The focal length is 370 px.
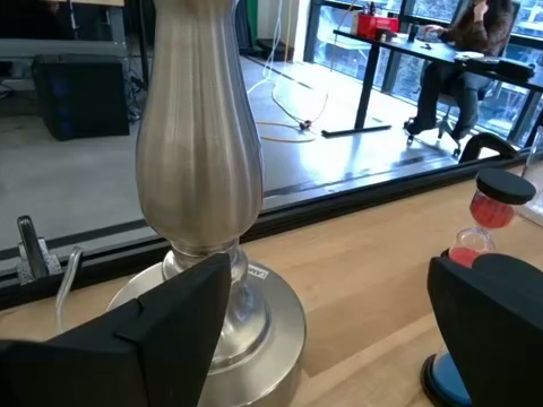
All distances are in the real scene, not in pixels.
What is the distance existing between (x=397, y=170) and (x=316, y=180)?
67.8cm

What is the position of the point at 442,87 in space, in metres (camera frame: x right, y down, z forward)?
(1.269, -0.857, 2.629)

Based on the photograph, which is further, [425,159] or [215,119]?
[425,159]

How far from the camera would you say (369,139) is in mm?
3022

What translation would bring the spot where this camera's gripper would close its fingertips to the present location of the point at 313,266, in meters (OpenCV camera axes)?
(0.023, 0.039, 0.234)

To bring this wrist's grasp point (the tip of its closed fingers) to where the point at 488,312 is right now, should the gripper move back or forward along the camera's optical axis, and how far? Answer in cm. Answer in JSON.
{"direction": "back", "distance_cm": 3.4}

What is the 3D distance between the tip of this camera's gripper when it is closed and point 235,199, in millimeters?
63

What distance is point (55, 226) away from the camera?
1678 mm

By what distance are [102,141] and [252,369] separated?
2559mm

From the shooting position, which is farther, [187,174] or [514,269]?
[514,269]

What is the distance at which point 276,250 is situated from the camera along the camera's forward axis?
358 millimetres

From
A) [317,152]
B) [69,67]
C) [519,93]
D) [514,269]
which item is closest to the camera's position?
[514,269]

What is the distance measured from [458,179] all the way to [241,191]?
0.469m

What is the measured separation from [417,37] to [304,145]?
1.171m

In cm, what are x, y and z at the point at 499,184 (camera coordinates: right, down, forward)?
(18.6, -1.5, 28.6)

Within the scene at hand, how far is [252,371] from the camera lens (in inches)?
7.82

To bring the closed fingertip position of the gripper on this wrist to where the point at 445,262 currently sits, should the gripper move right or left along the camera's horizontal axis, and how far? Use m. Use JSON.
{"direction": "right", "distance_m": 0.030}

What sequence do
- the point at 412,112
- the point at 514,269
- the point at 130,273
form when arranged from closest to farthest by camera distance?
the point at 514,269 < the point at 130,273 < the point at 412,112

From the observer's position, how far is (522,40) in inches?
120.18

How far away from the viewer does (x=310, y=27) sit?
4.572 metres

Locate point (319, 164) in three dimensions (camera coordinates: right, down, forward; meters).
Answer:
(0.335, -0.267, 2.508)

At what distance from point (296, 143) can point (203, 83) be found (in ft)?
8.839

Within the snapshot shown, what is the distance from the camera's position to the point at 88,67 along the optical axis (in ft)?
7.447

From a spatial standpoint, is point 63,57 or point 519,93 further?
point 519,93

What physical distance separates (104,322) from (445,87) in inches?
117.99

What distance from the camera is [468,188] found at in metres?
0.512

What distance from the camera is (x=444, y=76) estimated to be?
2.563m
